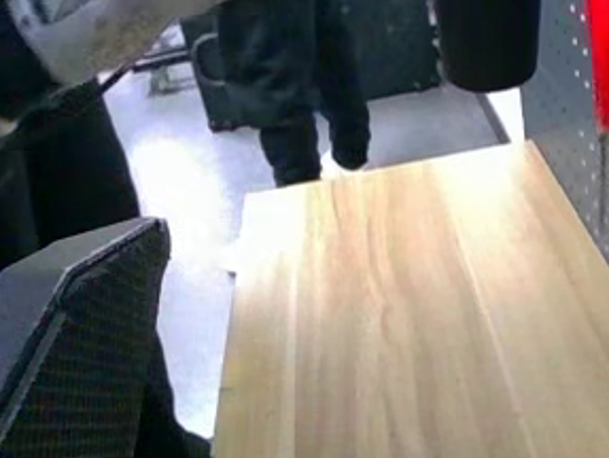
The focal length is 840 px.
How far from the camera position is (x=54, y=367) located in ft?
0.241

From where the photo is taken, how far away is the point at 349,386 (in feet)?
1.835

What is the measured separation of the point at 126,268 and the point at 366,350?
507mm

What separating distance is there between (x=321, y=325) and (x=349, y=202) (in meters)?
0.180

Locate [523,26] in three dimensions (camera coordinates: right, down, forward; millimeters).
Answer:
(133, -124, 499)

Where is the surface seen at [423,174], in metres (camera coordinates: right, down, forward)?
(0.112, -0.052, 0.786)

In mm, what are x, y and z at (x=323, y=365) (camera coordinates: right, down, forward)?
(14, 93, 586)

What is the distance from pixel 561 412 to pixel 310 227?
322 millimetres

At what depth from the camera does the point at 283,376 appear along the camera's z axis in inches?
23.11

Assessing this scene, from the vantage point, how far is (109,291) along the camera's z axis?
0.086 m

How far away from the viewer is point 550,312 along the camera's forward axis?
567 millimetres

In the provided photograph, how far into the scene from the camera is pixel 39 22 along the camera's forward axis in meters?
0.463

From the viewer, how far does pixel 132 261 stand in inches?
3.63

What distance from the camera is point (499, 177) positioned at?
746 millimetres

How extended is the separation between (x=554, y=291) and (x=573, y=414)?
0.396 feet

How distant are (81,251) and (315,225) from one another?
2.200 ft

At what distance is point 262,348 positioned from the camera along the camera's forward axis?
0.621 m

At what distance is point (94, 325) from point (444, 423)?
452 mm
